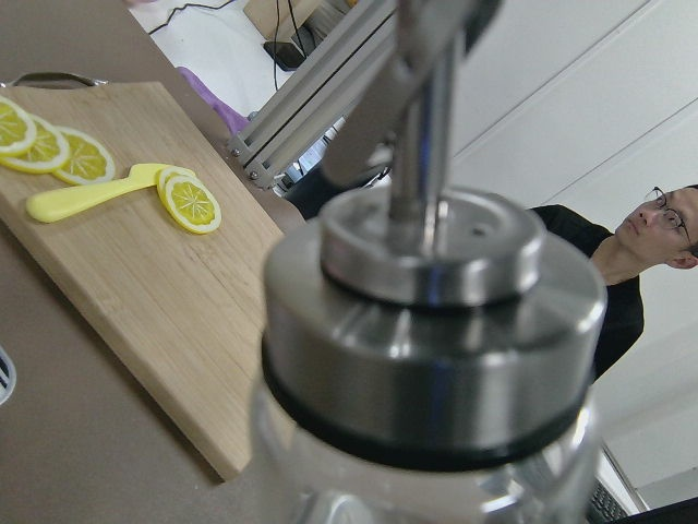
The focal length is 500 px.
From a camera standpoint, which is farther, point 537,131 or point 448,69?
point 537,131

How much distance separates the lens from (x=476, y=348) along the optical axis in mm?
193

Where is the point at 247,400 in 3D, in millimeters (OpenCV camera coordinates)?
(-77, 104, 377)

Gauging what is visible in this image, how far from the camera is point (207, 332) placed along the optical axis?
38.7 centimetres

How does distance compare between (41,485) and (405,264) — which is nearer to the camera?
(405,264)

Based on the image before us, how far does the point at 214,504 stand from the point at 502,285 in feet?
0.806

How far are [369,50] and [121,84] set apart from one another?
9.41 inches

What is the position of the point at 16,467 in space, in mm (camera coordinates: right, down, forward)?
(-174, 108, 262)

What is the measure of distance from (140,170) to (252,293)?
0.139 m

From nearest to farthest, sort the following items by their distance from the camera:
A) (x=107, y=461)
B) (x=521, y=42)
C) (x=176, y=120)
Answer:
(x=107, y=461) < (x=176, y=120) < (x=521, y=42)

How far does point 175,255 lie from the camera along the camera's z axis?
0.407 m

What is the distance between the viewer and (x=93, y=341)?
333 millimetres

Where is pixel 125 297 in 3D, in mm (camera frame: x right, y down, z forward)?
(-156, 26, 351)

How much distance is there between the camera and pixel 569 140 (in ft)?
7.088

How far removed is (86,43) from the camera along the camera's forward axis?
0.503 metres

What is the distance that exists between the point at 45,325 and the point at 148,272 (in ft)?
0.265

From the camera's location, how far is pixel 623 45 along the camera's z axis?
197.5 cm

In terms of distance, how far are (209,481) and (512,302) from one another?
0.792 ft

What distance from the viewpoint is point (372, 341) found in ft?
0.623

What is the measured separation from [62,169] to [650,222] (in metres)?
1.361

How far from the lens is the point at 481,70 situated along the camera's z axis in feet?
7.148

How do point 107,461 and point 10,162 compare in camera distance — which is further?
point 10,162

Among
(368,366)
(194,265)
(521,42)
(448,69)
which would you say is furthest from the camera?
(521,42)
